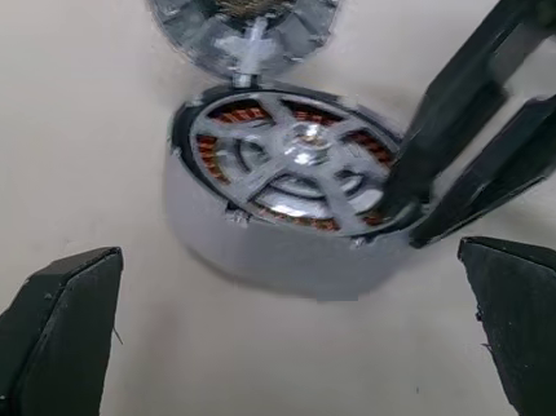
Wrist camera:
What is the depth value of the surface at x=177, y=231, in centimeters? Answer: 16.3
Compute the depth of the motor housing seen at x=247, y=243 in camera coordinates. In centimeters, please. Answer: 14.8
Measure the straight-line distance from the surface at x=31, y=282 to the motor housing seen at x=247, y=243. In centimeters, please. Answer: 7.8
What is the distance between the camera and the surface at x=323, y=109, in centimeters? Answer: 18.8
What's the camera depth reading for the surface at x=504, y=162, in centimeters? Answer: 13.8
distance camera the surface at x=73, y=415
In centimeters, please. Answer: 7.2
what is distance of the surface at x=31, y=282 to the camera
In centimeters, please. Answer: 7.6
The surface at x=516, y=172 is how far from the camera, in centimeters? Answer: 13.8
